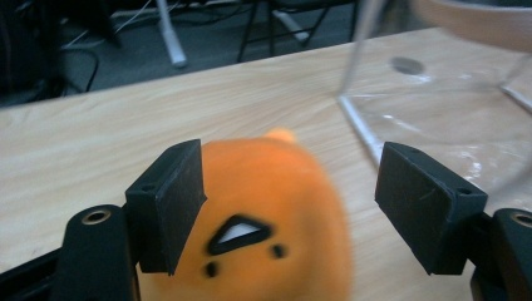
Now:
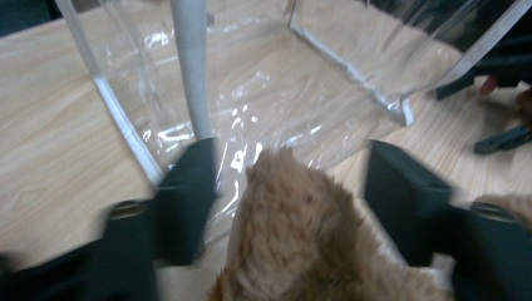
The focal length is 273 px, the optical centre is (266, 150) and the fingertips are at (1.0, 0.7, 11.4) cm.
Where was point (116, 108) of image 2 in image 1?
[359, 120]
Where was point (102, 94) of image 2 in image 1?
[346, 108]
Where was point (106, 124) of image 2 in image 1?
[347, 131]
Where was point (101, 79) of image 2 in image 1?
[345, 97]
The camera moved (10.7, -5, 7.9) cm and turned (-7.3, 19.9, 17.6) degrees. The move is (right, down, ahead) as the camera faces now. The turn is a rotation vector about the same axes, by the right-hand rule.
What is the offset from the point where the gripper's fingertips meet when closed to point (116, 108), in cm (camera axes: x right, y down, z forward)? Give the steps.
Same point in image 1: (359, 120)
Lens distortion: small
Corrected for the turn = (359, 120) rotated by (7.3, -19.9, -17.6) degrees = (245, 75)
Shift in x = 245 − 116 = 129 px
Pixels from centre = 245 − 266 = -21 px
Depth = (focal length × move right − pixels from centre × move ahead) ÷ shift = (273 × 10.7 − (-21) × 7.9) ÷ 129 = (2921.1 − (-165.9)) ÷ 129 = 3087 ÷ 129 = 23.9 cm
Right of the camera ≈ -13.2 cm
Down from the camera ≈ -3.8 cm
Offset = (right, down, depth) − fingertips = (-13.2, -3.8, 23.9) − (1.0, 0.7, 11.4) = (-14.2, -4.5, 12.5) cm
Between the fingers? no
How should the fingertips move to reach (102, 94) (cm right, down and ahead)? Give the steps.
Same point in image 1: (346, 108)
Lens distortion: small
Corrected for the turn = (346, 108) rotated by (7.3, -19.9, -17.6) degrees = (230, 66)
Shift in x = 230 − 102 = 128 px
Pixels from centre = 230 − 266 = -36 px
Depth = (focal length × move right − pixels from centre × move ahead) ÷ shift = (273 × 10.7 − (-36) × 7.9) ÷ 128 = (2921.1 − (-284.4)) ÷ 128 = 3205.5 ÷ 128 = 25.0 cm
Right of the camera = (x − centre x) × depth ÷ focal length = (102 − 266) × 25.0 ÷ 273 = -15.0 cm
Down from the camera = (y − centre y) × depth ÷ focal length = (94 − 150) × 25.0 ÷ 273 = -5.1 cm
Offset = (right, down, depth) − fingertips = (-15.0, -5.1, 25.0) − (1.0, 0.7, 11.4) = (-16.0, -5.8, 13.6) cm
Between the fingers? no
